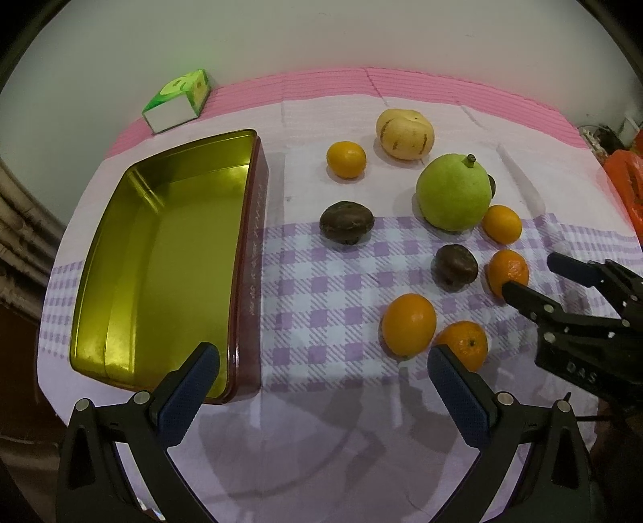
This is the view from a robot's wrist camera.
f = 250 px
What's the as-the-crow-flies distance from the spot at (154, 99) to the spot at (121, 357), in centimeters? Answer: 41.2cm
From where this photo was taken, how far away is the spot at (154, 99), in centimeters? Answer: 27.6cm
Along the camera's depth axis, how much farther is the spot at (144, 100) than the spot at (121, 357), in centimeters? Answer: 17.5cm
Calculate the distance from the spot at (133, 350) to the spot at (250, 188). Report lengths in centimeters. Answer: 18.1cm
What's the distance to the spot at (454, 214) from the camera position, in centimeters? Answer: 17.1cm
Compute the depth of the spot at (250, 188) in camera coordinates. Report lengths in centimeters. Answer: 17.5cm
